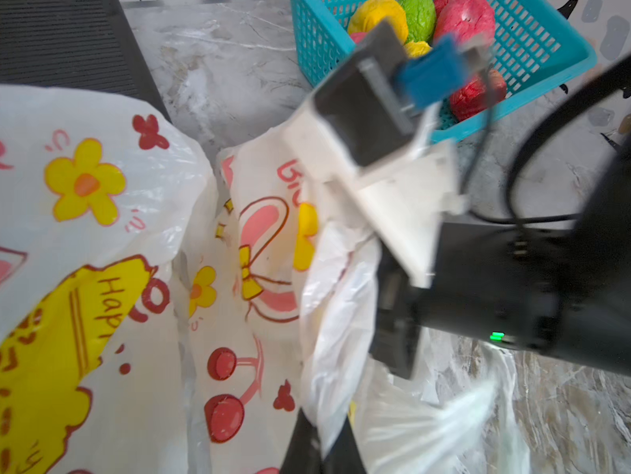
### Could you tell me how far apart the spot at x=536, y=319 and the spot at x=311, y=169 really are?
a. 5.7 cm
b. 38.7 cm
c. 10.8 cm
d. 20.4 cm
c

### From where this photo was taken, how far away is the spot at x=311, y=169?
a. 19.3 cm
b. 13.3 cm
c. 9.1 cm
c

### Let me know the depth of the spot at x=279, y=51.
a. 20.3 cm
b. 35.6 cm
b

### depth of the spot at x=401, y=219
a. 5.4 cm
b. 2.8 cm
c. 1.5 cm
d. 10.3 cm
d

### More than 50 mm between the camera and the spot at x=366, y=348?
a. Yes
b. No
a

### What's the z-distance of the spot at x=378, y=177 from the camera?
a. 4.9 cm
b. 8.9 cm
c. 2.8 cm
b

